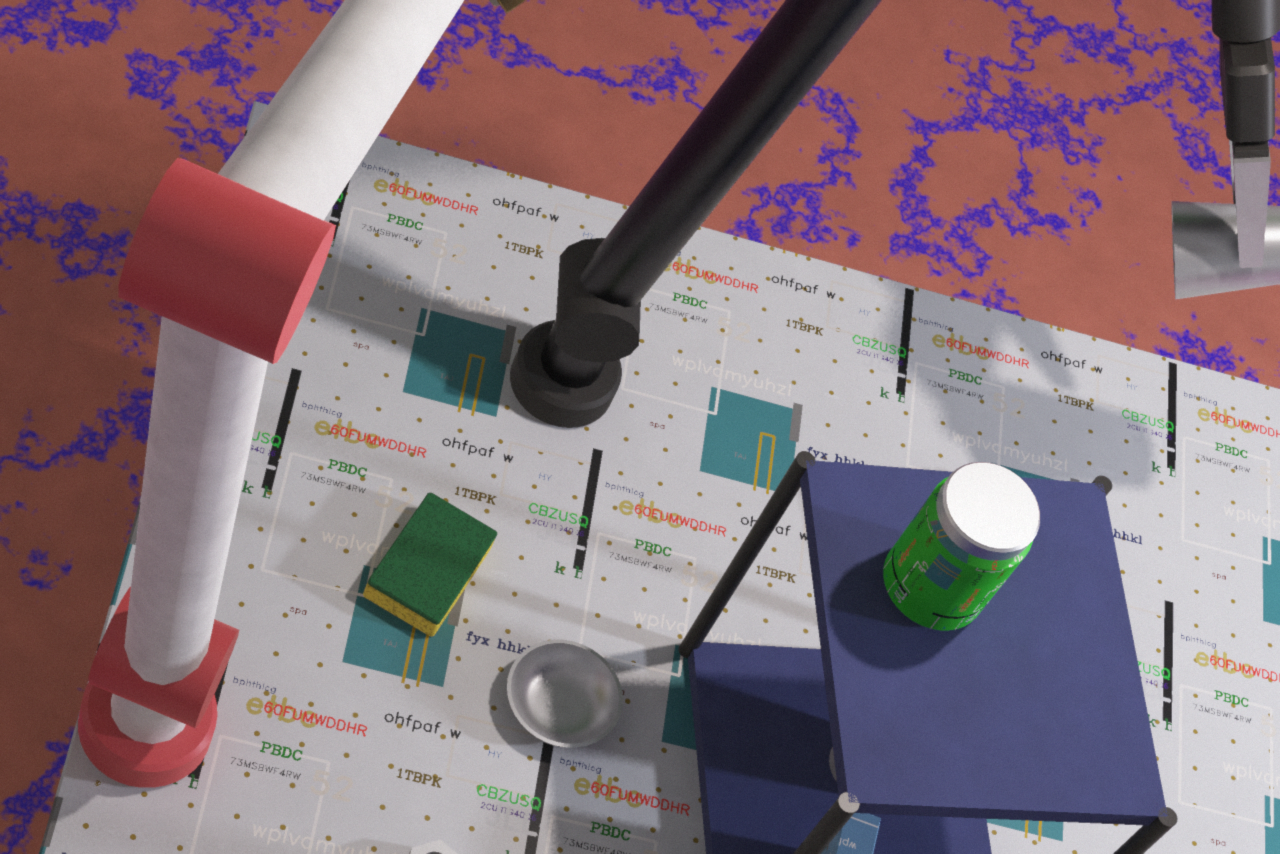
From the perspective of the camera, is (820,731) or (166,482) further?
(820,731)

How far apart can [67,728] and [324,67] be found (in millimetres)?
1364

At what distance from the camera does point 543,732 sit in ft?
6.402

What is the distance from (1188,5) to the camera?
355.4cm

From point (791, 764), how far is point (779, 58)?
554 millimetres

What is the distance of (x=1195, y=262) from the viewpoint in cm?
192.0

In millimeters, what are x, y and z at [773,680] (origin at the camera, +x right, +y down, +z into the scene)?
(103, 196, 2019)

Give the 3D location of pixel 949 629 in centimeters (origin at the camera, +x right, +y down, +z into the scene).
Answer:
(20.7, 13.6, 174.4)

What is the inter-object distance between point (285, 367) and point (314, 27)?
3.731ft

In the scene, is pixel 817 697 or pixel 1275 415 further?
pixel 1275 415

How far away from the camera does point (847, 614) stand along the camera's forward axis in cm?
173.7

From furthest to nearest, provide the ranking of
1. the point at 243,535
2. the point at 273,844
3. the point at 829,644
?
the point at 243,535
the point at 273,844
the point at 829,644

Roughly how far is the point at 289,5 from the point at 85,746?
147.7 cm

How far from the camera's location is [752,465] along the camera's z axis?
2141mm

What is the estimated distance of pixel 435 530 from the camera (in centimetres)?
199.6

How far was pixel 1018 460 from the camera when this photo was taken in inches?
87.37

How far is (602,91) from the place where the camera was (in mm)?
3185
